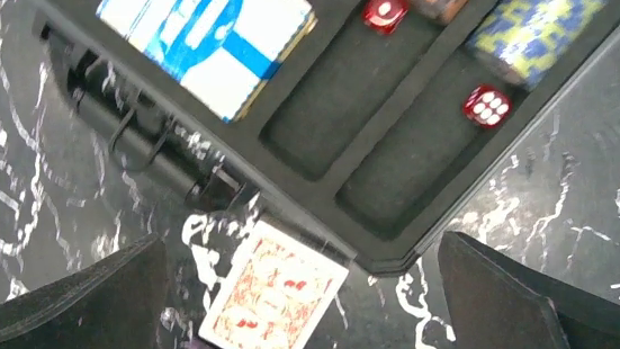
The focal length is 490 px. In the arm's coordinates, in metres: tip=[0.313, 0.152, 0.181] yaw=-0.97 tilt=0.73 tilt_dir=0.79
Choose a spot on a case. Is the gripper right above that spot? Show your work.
Case: at (357, 150)
Going straight down, the gripper lands at: (338, 182)
Offset right in the picture ≈ 0.009 m
Offset up in the picture ≈ 0.017 m
Picture right, in the arm's axes = (cos(yaw), sin(yaw)) = (cos(-0.97), sin(-0.97)) = (0.565, -0.825)
Picture up, in the arm's axes = (-sin(yaw), cos(yaw)) = (0.825, 0.565)
Move = offset right × picture right + offset up × picture up = 0.009 × (0.565, -0.825) + 0.017 × (0.825, 0.565) = (0.019, 0.002) m
Goal = tip + move = (0.313, 0.152) + (0.019, 0.002) = (0.332, 0.154) m
Distance to move = √(0.019² + 0.002²) = 0.019 m
Lined up (within 0.02 m)? 0.019 < 0.02, so yes
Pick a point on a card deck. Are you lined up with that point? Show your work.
Card deck: at (284, 279)
Going straight down, the gripper lands at: (338, 182)
Offset right in the picture ≈ -0.037 m
Offset up in the picture ≈ -0.069 m
Picture right, in the arm's axes = (cos(yaw), sin(yaw)) = (cos(-0.97), sin(-0.97)) = (0.565, -0.825)
Picture up, in the arm's axes = (-sin(yaw), cos(yaw)) = (0.825, 0.565)
Move = offset right × picture right + offset up × picture up = -0.037 × (0.565, -0.825) + (-0.069) × (0.825, 0.565) = (-0.078, -0.008) m
Goal = tip + move = (0.313, 0.152) + (-0.078, -0.008) = (0.235, 0.144) m
Distance to move = √((-0.078)² + (-0.008)²) = 0.078 m
Lined up (within 0.02 m)? 0.078 ≥ 0.02, so no
